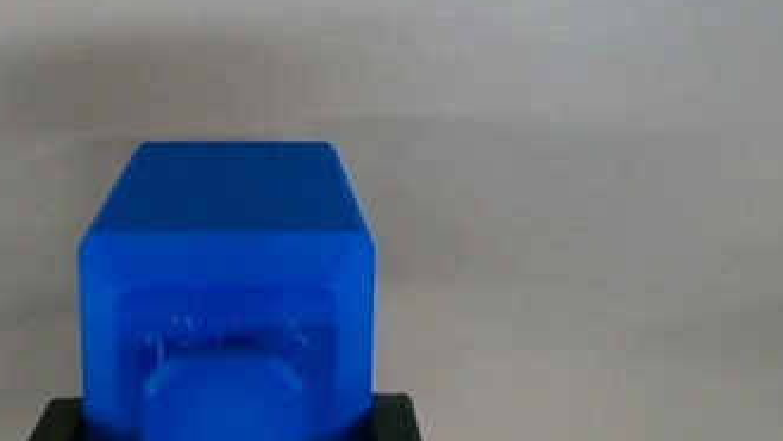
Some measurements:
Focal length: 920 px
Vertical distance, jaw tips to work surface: 4.2 inches
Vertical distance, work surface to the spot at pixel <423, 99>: 0.0 inches
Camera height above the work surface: 10.0 inches
